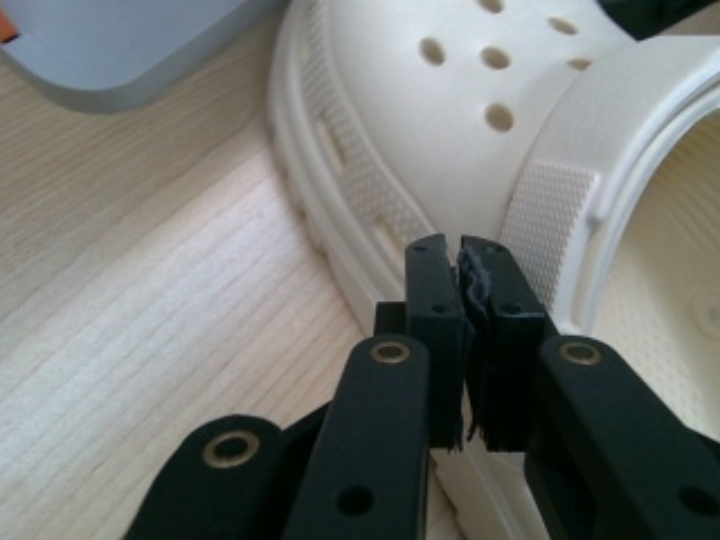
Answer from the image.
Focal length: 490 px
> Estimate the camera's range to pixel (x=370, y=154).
13.8cm
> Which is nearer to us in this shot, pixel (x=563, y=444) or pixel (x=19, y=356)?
pixel (x=563, y=444)
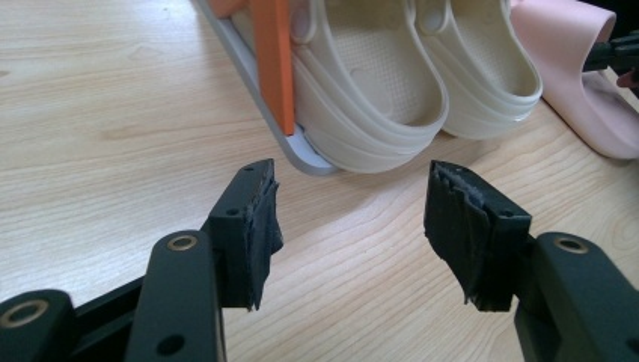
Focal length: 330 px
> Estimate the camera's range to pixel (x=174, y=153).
19.7cm
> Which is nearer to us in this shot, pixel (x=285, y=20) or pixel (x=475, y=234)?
pixel (x=475, y=234)
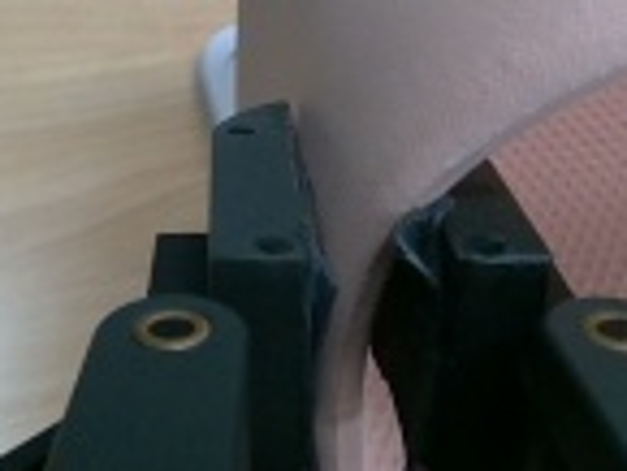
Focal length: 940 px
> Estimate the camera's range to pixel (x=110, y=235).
32.4cm
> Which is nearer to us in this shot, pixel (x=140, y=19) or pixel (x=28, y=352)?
pixel (x=28, y=352)
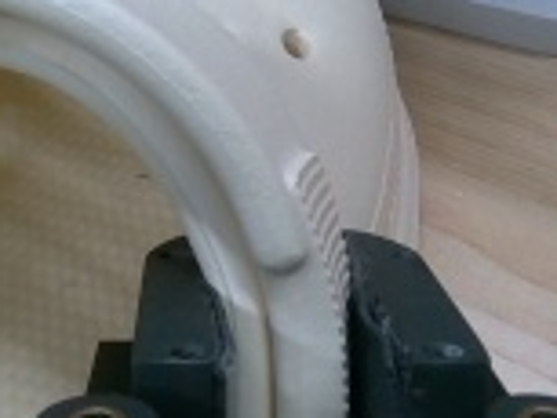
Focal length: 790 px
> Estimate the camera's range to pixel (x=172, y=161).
8.5cm
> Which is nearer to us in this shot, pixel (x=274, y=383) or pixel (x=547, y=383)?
pixel (x=274, y=383)
